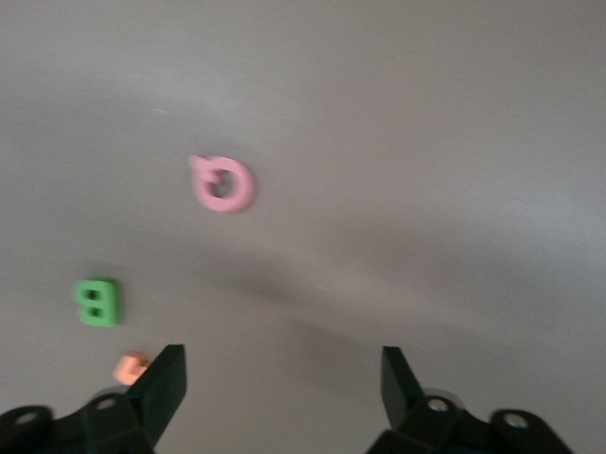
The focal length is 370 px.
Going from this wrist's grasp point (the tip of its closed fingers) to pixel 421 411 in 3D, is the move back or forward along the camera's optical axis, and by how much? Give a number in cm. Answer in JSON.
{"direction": "back", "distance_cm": 6.0}

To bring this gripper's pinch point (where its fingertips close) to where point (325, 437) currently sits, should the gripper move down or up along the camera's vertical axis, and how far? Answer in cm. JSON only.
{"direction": "down", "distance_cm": 7.8}

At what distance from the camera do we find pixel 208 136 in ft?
0.73

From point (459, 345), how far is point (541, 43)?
0.594 ft

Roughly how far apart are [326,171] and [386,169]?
3.6 centimetres

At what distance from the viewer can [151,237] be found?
235 mm

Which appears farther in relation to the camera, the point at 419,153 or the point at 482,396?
the point at 482,396

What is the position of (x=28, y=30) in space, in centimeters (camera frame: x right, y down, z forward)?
(-16.7, -12.1, 22.0)

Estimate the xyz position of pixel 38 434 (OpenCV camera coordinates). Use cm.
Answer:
(-7.0, 5.4, 9.6)

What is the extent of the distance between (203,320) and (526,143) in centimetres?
22.5

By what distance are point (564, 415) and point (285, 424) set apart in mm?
180

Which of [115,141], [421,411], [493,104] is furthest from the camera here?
[115,141]

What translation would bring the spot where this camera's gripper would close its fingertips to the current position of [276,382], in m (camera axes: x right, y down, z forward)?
(-0.010, 0.039, 0.080)

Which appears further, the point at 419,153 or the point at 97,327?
the point at 97,327

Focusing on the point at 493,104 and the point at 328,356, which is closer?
the point at 493,104

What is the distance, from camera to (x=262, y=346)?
0.24 meters

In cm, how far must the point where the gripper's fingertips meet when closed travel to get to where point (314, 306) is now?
7.2

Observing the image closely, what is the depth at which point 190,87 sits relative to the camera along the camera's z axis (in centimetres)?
21.8

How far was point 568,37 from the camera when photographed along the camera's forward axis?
0.20m

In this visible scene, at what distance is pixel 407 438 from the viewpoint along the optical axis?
8.6 centimetres

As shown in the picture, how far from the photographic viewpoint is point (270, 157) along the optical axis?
0.22 meters

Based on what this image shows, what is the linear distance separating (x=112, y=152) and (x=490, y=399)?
287mm

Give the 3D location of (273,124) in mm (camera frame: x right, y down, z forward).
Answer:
(-19, -63, 217)

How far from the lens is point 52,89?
0.23m

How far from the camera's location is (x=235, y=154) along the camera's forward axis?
22.2cm

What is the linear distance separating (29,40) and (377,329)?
0.28 m

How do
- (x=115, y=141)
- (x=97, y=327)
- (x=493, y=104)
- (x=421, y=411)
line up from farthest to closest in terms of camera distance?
(x=97, y=327) → (x=115, y=141) → (x=493, y=104) → (x=421, y=411)
